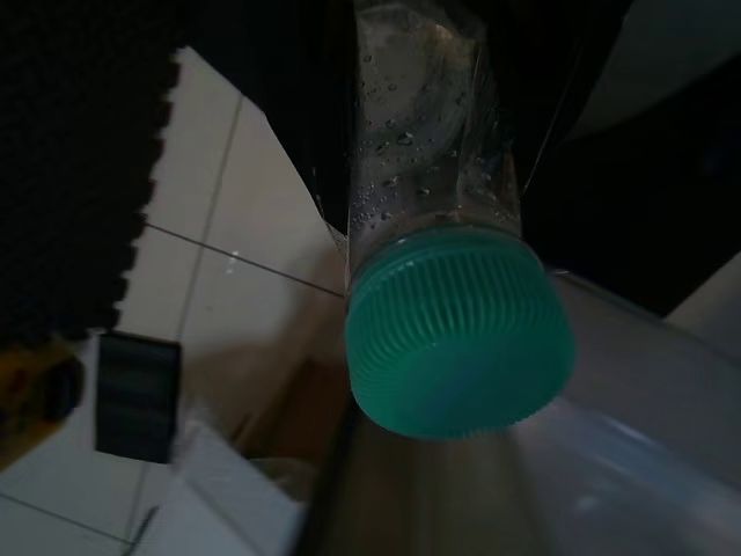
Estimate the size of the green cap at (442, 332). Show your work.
Real span ≈ 2.9 cm
Opposite edges: (347, 354), (559, 307)
Span in the image = √((559 − 347)² + (354 − 307)²) = 217 px
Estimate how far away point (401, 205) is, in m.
0.065
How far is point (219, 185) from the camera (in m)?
0.684
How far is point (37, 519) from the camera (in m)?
0.843
